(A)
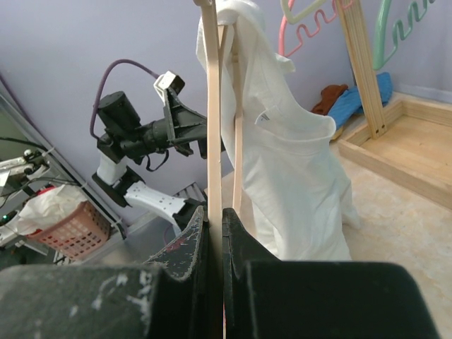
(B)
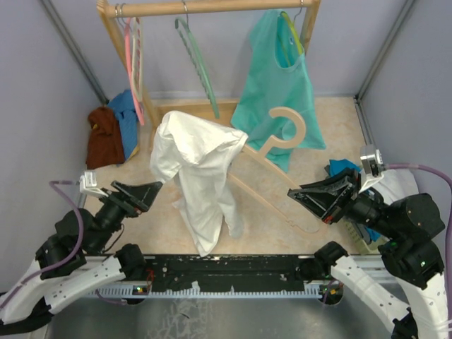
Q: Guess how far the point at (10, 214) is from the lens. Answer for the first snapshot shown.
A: 1211 millimeters
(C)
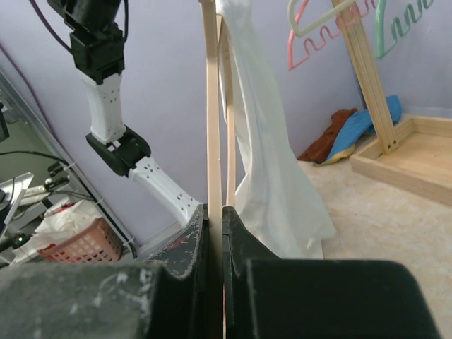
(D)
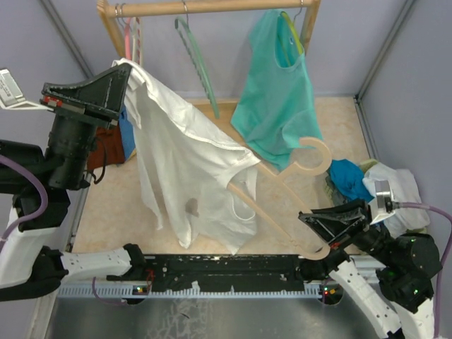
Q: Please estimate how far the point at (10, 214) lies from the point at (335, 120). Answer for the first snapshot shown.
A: 1382 millimeters
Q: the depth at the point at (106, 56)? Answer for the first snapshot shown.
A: 731 millimeters
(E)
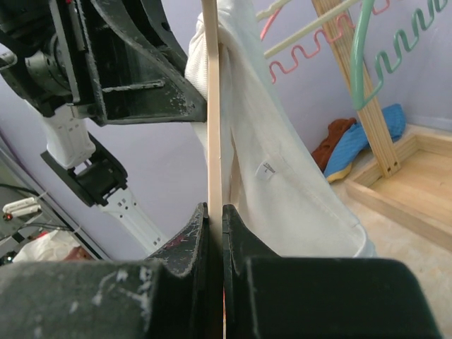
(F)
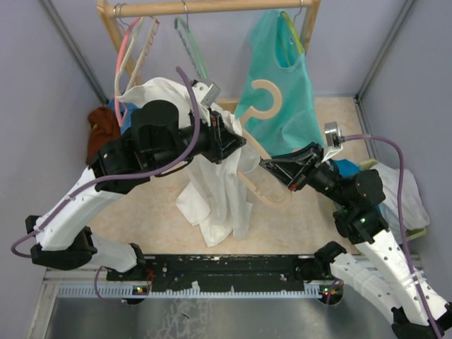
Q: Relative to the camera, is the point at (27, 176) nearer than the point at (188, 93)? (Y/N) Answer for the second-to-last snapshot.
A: N
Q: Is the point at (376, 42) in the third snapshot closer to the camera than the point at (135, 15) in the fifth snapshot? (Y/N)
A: N
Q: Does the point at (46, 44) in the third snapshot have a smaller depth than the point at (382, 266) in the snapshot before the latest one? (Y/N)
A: N
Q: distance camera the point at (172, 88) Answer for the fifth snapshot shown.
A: 167 millimeters
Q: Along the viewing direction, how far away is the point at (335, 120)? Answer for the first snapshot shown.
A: 825 millimeters
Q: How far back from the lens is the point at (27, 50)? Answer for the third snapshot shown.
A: 709 millimeters
